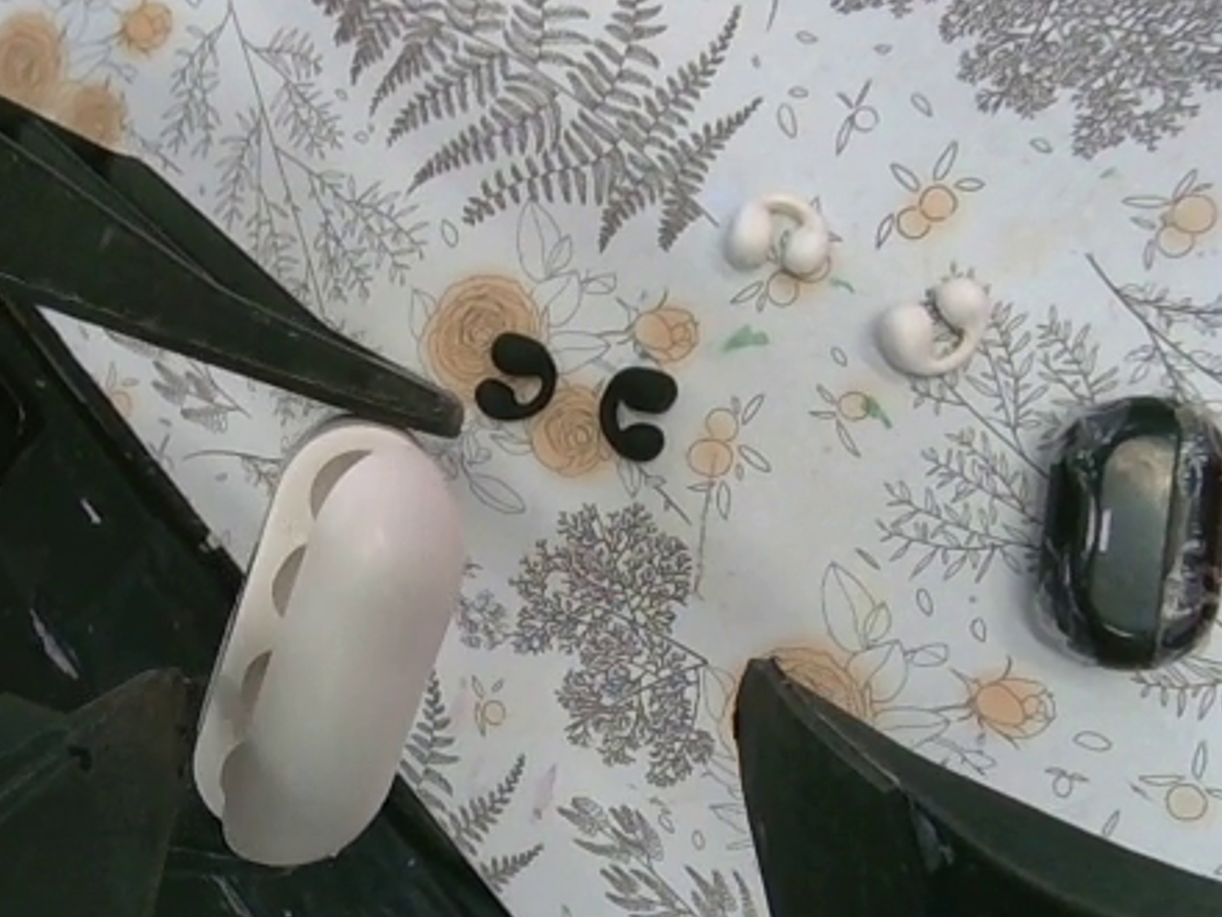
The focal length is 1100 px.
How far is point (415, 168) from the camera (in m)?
0.349
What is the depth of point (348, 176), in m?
0.357
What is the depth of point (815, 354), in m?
0.307
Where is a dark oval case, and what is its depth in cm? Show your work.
Location: (1142, 529)
Opposite edges: (1115, 668), (1151, 398)
Size in pixels = √((1151 - 1115)² + (668 - 398)²) = 272 px
Physical size ≈ 6.6 cm
Depth = focal length × physical size / size in pixels = 1100 × 6.6 / 272 = 26.7 cm
